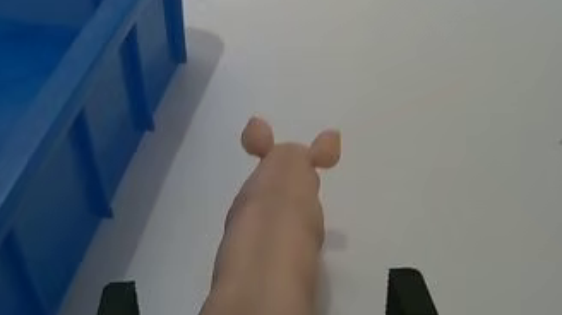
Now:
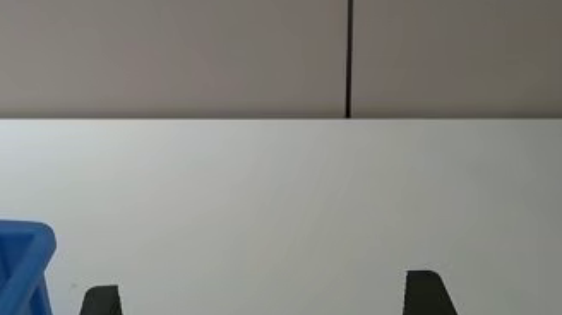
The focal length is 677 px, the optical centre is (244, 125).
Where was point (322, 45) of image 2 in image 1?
out of view
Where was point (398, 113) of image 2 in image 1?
out of view
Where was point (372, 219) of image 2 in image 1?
out of view
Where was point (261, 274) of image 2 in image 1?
[418, 10]
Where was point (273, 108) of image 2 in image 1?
out of view
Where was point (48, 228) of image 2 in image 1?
out of view
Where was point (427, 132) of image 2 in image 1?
out of view
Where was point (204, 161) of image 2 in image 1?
out of view
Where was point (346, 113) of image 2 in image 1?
out of view
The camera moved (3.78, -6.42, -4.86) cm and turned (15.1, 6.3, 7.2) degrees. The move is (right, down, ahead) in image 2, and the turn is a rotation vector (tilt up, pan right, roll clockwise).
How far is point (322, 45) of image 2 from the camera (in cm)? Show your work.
Match in image 1: out of view, so can't triangulate
Depth: about 55.1 cm
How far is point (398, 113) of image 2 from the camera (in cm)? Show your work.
Match in image 1: out of view, so can't triangulate
Depth: about 57.3 cm
